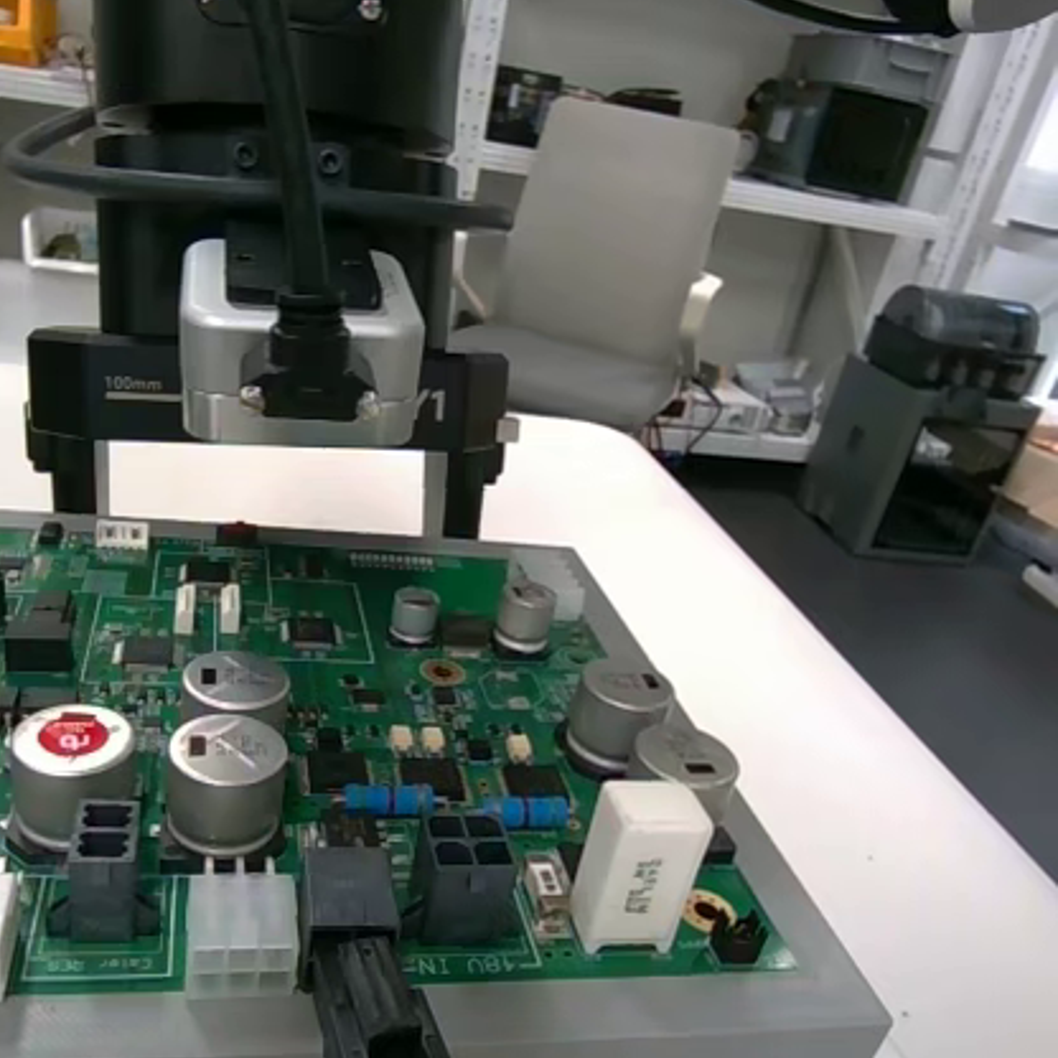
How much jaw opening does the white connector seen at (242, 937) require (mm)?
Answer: 14 millimetres
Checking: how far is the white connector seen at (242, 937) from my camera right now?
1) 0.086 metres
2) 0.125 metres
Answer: 2
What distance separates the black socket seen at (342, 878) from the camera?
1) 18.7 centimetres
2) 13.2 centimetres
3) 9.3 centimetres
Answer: 2
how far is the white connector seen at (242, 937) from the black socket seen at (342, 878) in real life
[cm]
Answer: 1.5 centimetres
